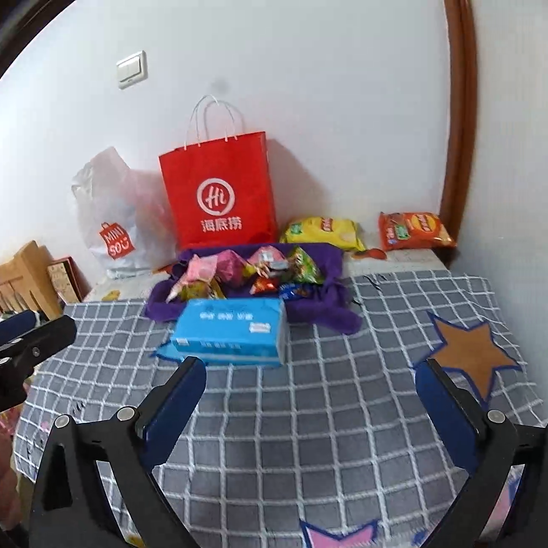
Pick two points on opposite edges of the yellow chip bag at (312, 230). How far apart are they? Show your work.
Actual span ≈ 16.5 cm
Endpoints: (287, 227), (357, 236)
Span in the image = √((357 - 287)² + (236 - 227)²) = 71 px
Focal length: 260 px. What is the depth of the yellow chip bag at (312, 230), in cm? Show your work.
Depth = focal length × actual span / span in the image = 260 × 16.5 / 71 = 60.4 cm
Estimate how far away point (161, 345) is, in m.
0.376
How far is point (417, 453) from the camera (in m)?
0.225
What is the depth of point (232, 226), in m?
0.544
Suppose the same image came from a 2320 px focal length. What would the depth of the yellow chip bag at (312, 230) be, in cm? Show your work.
Depth = focal length × actual span / span in the image = 2320 × 16.5 / 71 = 539.2 cm
